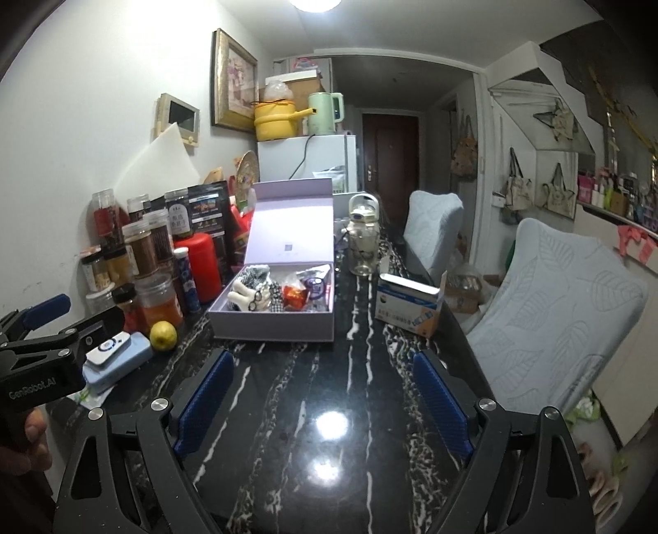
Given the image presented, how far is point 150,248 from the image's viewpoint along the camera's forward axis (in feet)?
1.310

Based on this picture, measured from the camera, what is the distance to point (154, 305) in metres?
0.401

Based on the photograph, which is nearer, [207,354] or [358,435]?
[358,435]

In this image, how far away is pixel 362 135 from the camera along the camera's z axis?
3561 millimetres

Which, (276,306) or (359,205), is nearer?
(276,306)

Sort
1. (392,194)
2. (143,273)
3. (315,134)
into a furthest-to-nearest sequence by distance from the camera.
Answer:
(392,194)
(315,134)
(143,273)

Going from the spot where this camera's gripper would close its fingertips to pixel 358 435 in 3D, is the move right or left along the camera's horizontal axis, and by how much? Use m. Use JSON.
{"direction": "right", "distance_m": 0.040}

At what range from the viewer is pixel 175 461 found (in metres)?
0.051

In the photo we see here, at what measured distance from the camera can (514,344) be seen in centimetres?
47.1

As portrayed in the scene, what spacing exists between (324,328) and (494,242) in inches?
82.55

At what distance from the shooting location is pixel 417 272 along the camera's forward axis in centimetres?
68.0

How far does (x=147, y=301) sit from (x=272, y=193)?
45.3cm

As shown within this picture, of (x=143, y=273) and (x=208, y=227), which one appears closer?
(x=143, y=273)

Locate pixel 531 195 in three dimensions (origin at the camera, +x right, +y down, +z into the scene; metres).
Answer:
(1.832, -0.746, 1.586)

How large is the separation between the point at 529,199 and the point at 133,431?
2.531 meters

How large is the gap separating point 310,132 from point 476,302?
5.366 feet

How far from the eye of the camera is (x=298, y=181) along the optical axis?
0.662 m

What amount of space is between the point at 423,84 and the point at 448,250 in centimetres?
246.9

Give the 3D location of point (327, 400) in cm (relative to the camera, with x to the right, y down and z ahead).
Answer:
(0.5, 15.9, 31.0)

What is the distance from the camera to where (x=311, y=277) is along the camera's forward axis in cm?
48.7

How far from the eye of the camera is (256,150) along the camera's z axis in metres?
1.342

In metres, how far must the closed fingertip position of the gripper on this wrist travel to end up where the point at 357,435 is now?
0.196

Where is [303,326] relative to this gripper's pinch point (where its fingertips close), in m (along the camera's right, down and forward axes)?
(-0.035, 0.041, 0.286)

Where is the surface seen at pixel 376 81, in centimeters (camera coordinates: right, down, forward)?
(58.1, -218.8, 210.7)

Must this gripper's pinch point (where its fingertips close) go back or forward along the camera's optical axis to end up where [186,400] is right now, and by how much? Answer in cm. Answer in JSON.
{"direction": "back", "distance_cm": 5.2}

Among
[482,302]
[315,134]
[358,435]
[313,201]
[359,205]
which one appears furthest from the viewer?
[482,302]

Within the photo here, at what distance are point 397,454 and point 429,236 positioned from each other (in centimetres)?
75.6
